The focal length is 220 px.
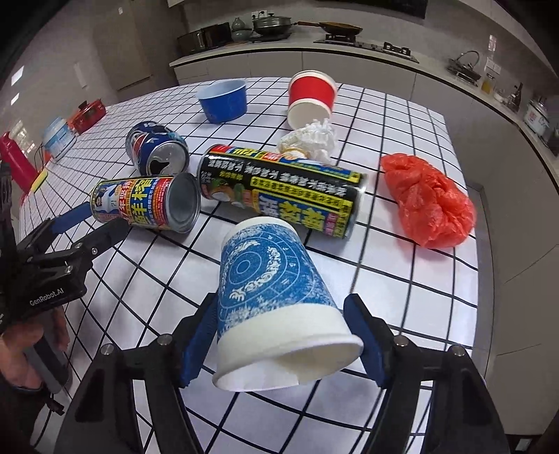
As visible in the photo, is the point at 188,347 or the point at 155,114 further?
the point at 155,114

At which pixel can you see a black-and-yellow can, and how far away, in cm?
(282, 188), 14.5 cm

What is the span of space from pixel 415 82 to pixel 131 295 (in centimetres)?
164.9

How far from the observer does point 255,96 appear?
337mm

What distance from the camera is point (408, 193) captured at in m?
0.16

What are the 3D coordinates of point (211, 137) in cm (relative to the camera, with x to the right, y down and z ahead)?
(-10.2, -15.0, 27.3)

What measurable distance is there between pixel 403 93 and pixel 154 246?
5.264 ft

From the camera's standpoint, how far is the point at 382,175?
206 mm

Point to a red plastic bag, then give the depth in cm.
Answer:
[429,198], 13.9 cm

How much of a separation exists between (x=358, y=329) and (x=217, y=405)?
4.43 inches

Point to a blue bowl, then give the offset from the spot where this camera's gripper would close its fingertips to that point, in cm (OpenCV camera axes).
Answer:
(223, 100), offset (-8.6, -24.1, 12.5)

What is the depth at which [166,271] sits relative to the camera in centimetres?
17.0

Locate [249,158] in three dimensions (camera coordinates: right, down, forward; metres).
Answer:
(-0.025, -0.063, 0.155)

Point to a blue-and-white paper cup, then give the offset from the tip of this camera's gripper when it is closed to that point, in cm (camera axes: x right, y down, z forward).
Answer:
(276, 300), offset (-0.3, -1.4, -5.1)

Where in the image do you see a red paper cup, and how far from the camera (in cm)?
(310, 97), 21.0 cm

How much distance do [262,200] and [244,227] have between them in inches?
1.87

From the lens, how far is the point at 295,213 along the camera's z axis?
0.15m

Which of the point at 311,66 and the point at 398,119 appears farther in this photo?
the point at 311,66

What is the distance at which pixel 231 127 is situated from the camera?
280mm

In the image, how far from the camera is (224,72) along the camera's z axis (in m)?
1.38

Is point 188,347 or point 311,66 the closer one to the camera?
point 188,347

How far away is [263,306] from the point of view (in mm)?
77
